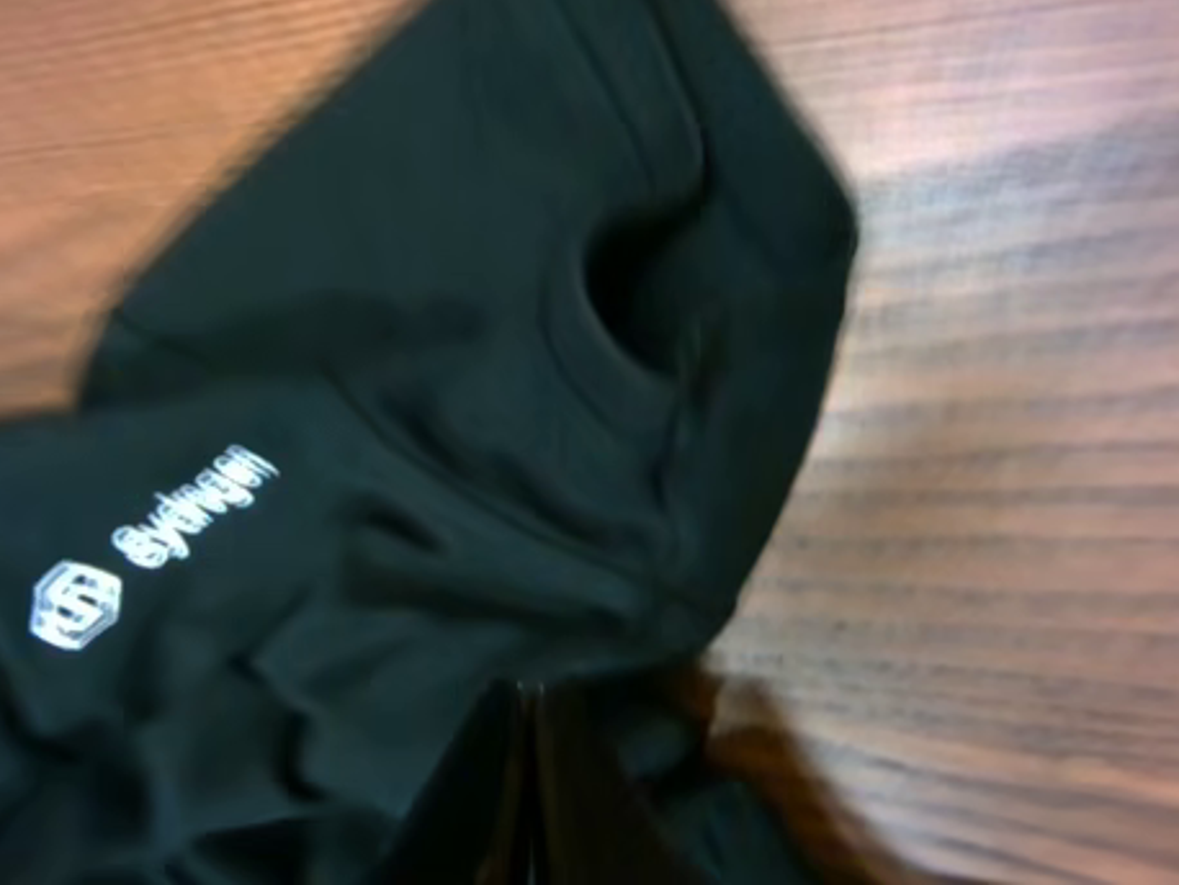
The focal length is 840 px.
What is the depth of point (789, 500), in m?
0.175
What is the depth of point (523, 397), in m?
0.190
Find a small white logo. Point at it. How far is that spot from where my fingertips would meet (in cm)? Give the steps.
Where the fingertips would meet: pixel (526, 725), depth: about 9.5 cm
Small white logo: pixel (81, 590), depth: about 23.9 cm
Forward = object depth - fingertip depth = 23.9 - 9.5 = 14.4 cm
Right of the fingertips: about -12.8 cm
Down from the fingertips: about 1.5 cm
Straight-line distance = sqrt(forward^2 + right^2 + down^2) = sqrt(14.4^2 + (-12.8)^2 + 1.5^2) = 19.3 cm
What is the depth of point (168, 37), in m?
0.231
